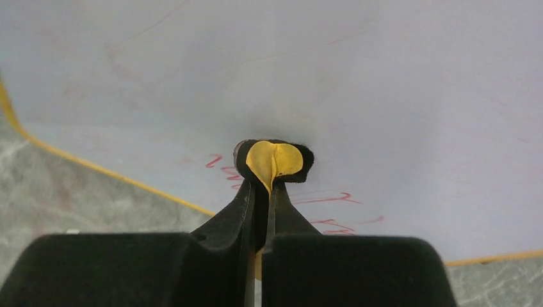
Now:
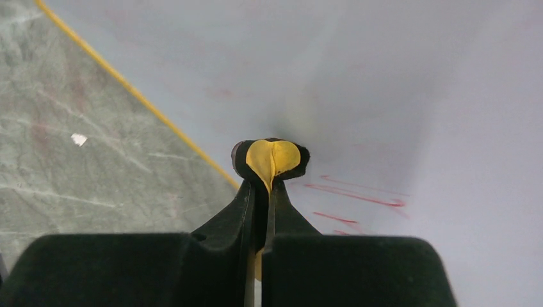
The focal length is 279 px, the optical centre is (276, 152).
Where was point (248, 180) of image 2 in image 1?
on the gripper
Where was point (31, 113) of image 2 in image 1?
[29, 223]
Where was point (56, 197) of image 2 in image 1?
hidden
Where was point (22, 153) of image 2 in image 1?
hidden
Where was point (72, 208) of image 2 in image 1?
hidden
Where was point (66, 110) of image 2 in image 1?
[58, 214]
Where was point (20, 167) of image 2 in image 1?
hidden
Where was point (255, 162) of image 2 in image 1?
moved
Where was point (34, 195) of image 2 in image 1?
hidden
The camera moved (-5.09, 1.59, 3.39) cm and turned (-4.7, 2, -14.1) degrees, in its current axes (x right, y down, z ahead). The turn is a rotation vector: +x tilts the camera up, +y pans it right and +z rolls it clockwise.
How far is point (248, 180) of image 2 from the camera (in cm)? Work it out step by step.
In image 1: it moves with the camera, so can't triangulate
Depth ≈ 13.0 cm
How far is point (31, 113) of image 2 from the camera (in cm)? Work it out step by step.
In image 1: (29, 223)
Lens distortion: small
Without the rotation = (29, 223) rotated by (4.7, -2, 14.1) degrees = (6, 137)
Disparity in x = 6 - 31 = -25 px
Pixels from centre = 6 - 276 = -270 px
Depth = (focal length * move right - pixels from centre * move ahead) / disparity = (279 * (-5.09) - (-270) * 3.39) / (-25) = (-1420.11 - (-915.3)) / (-25) = -504.81 / (-25) = 20.2 cm
